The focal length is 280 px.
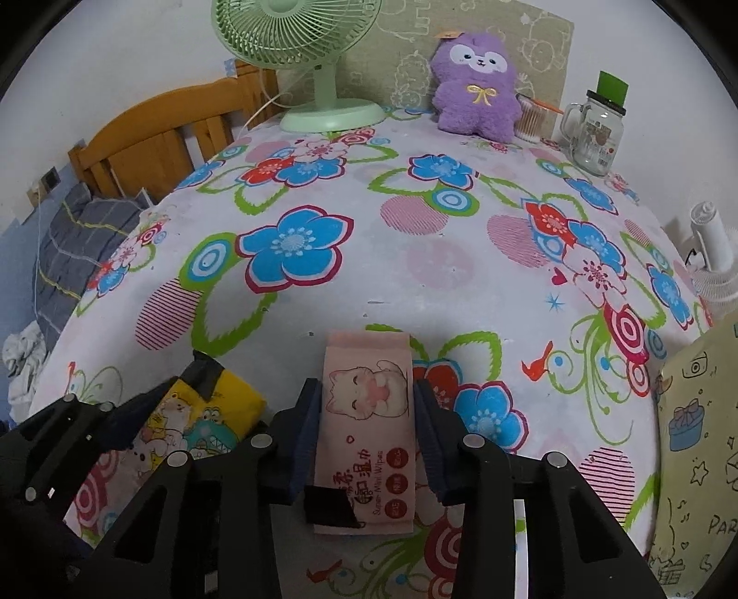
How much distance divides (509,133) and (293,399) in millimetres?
444

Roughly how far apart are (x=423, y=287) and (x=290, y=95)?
0.546 meters

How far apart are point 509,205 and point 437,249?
0.107 m

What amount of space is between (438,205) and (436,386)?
155mm

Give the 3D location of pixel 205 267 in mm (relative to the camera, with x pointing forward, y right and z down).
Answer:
(184, -119, -36)

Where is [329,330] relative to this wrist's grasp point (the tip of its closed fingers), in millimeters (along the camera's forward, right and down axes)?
(22, -21, -29)

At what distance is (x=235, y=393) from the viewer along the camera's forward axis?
106 mm

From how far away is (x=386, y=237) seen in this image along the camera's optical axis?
194 mm

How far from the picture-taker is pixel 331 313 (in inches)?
6.21

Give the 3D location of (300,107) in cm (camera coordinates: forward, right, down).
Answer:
(38.4, -11.5, -35.9)

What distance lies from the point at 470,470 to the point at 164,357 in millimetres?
171

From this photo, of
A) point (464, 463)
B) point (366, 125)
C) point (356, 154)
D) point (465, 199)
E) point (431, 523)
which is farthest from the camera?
point (366, 125)

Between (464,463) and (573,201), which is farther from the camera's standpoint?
(573,201)

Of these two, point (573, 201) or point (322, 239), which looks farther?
point (573, 201)

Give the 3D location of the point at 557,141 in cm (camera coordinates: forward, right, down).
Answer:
(38.0, 37.1, -34.0)

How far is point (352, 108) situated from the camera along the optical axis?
0.357m

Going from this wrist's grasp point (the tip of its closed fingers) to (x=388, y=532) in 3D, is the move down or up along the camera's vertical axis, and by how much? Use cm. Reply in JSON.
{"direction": "down", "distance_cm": 5.0}

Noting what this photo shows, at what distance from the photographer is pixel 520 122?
0.345 metres

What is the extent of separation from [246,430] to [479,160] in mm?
345

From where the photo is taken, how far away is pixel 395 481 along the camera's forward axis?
0.098 metres

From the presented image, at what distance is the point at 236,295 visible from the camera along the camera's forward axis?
167 millimetres

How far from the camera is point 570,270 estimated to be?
0.176m

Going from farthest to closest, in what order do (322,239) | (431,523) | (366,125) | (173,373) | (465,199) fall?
(366,125) → (465,199) → (322,239) → (173,373) → (431,523)

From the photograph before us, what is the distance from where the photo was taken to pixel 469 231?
199mm

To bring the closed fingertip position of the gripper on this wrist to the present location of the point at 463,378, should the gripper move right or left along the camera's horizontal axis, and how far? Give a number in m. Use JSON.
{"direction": "right", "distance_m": 0.047}

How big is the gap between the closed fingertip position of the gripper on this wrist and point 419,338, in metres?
0.040

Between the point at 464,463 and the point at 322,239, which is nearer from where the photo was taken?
the point at 464,463
